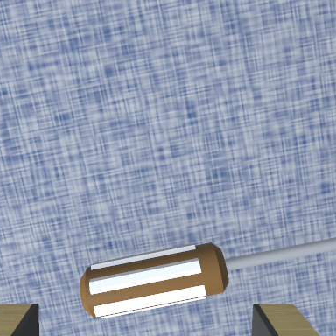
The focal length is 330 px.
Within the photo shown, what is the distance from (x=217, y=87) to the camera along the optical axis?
135 mm

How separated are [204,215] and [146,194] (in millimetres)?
26

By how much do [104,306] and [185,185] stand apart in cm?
5.7

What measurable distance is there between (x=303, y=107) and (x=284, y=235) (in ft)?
0.18

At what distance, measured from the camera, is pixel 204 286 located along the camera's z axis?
125mm

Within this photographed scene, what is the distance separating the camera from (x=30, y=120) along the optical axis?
0.439ft

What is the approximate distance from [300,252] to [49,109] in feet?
0.38

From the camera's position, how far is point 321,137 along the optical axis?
0.460 feet

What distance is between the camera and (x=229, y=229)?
14.4cm

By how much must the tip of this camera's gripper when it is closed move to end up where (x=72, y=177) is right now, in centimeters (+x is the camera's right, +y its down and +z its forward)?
(-3.3, -4.9, 2.2)

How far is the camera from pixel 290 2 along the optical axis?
5.19 inches

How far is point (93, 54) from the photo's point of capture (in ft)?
0.43

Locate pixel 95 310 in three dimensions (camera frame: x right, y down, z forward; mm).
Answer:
(-28, 54, 124)

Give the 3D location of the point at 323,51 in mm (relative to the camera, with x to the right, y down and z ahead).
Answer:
(62, -47, 135)

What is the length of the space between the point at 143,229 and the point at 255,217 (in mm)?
49

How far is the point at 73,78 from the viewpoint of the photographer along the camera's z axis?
0.13 m

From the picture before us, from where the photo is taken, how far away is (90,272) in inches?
5.12

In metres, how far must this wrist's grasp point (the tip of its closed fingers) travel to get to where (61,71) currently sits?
0.10

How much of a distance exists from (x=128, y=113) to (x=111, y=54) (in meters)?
0.02

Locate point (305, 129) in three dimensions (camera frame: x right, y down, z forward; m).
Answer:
(0.057, -0.016, 0.139)
